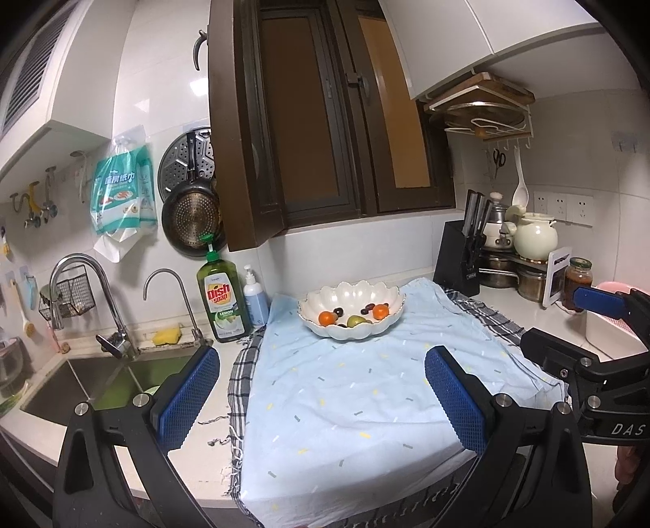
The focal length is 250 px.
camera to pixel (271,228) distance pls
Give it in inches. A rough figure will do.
22
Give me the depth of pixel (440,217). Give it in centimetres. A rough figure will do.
81
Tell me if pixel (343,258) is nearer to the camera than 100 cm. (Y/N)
Y
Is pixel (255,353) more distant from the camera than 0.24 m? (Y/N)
Y
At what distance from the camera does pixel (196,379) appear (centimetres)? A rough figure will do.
9
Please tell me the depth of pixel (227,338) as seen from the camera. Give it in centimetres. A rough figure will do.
64
